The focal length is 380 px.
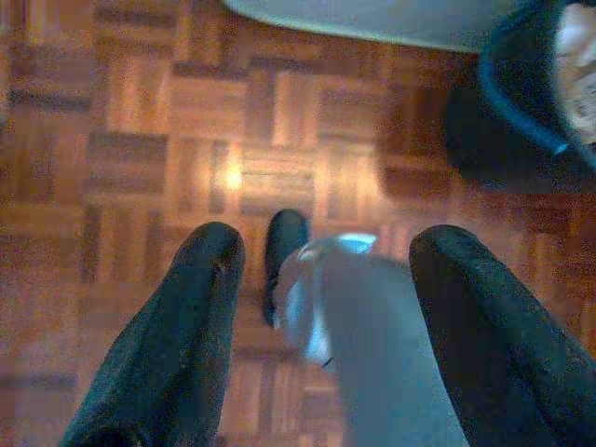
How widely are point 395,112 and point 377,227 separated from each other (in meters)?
0.200

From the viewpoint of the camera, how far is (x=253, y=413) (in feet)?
2.040

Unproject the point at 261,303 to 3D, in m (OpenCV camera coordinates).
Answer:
(-0.063, 0.131, 0.622)

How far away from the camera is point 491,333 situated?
6.6 cm

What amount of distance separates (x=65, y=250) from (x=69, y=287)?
0.058 meters

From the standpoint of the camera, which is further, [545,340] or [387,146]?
[387,146]

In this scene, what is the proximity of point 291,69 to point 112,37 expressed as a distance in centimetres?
28.4

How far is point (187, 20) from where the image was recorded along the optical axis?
603 millimetres

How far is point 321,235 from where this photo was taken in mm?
634

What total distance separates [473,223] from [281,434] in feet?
1.604

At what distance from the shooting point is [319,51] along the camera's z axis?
629 mm

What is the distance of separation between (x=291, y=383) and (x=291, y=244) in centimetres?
23.6

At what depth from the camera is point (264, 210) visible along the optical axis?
2.040 feet

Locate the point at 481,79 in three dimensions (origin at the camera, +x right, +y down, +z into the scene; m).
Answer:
(0.225, -0.177, 0.466)

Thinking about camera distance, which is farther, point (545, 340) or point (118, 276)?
point (118, 276)

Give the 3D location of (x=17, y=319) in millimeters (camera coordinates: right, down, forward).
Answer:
(-432, 148, 579)

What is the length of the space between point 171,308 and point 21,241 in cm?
65.3

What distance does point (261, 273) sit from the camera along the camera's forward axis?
0.623 metres

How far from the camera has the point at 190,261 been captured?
3.06 inches

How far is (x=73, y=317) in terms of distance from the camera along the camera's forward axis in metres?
0.591
